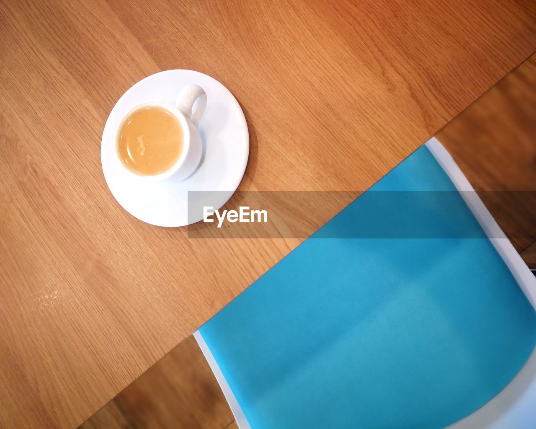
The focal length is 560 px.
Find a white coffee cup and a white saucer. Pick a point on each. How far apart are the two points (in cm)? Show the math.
White coffee cup: pixel (187, 132), depth ~ 40.0 cm
White saucer: pixel (213, 156), depth ~ 44.3 cm
Difference across the image ~ 1.9 cm
Depth difference = 44.3 - 40.0 = 4.3 cm
Straight-line distance = sqrt(difference across the image**2 + depth difference**2) = sqrt(1.9**2 + 4.3**2) = 4.7 cm
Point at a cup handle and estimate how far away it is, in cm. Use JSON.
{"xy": [189, 101], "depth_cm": 40.5}
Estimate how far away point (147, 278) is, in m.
0.452
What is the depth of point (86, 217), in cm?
46.5
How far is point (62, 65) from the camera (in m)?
0.486
